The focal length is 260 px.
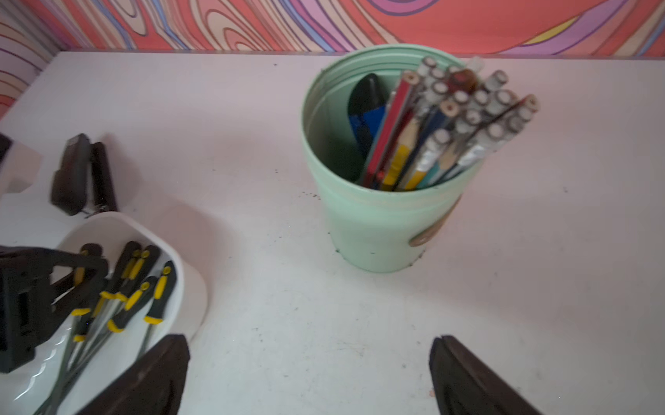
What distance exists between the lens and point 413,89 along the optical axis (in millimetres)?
113

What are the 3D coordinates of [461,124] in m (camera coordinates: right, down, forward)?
(0.049, -0.030, 0.103)

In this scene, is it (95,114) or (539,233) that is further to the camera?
(95,114)

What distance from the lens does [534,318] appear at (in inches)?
9.70

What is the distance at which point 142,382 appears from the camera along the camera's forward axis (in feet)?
0.226

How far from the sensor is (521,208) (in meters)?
0.288

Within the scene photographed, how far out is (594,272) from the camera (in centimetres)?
25.8

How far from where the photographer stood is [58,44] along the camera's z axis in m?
0.571

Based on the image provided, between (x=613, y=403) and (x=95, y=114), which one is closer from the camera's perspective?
(x=613, y=403)

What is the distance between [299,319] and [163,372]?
19.2cm

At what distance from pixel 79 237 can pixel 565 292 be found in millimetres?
491

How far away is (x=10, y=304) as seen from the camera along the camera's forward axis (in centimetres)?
15.6

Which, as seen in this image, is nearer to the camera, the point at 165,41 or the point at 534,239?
the point at 534,239

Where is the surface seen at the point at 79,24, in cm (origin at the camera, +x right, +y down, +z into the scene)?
(-54.1, -36.6, 51.5)

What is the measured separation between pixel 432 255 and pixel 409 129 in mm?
194

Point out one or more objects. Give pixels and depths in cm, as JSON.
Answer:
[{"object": "box", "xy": [190, 300], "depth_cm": 23.3}]

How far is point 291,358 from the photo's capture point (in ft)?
0.809

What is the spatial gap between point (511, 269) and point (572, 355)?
0.072 meters
